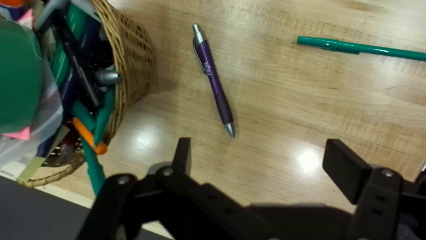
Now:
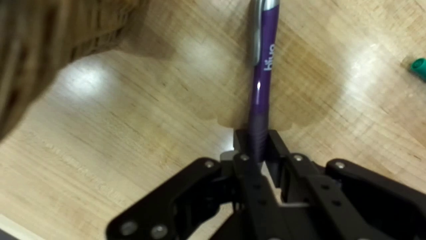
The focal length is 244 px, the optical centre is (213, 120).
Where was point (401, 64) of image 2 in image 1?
[293, 43]
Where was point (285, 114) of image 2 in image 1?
[245, 93]
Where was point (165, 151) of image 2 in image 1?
[192, 138]
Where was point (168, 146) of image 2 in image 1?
[192, 135]
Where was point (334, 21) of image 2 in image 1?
[246, 37]
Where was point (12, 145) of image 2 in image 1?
[116, 164]
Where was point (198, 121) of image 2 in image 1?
[202, 115]
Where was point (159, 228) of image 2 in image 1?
on the gripper
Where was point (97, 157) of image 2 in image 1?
[158, 155]
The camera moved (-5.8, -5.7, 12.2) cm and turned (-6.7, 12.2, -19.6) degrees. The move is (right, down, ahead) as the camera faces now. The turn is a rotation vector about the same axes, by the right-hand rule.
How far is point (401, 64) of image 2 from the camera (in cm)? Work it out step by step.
Match in image 1: (293, 43)
Lens distortion: small
Corrected for the turn = (293, 43) rotated by (6.7, -12.2, 19.6) degrees = (266, 39)
Disparity in x = 266 - 401 = -135 px
Pixels from centre = 266 - 213 = 53 px
Depth = (focal length × move right - pixels from centre × move ahead) / disparity = (244 × (-5.8) - 53 × 12.2) / (-135) = (-1415.2 - 646.6) / (-135) = -2061.8 / (-135) = 15.3 cm
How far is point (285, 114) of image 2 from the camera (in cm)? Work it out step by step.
Match in image 1: (245, 93)
Lens distortion: small
Corrected for the turn = (245, 93) rotated by (6.7, -12.2, 19.6) degrees = (206, 68)
Disparity in x = 206 - 285 = -79 px
Pixels from centre = 206 - 213 = -7 px
Depth = (focal length × move right - pixels from centre × move ahead) / disparity = (244 × (-5.8) - (-7) × 12.2) / (-79) = (-1415.2 - (-85.4)) / (-79) = -1329.8 / (-79) = 16.8 cm
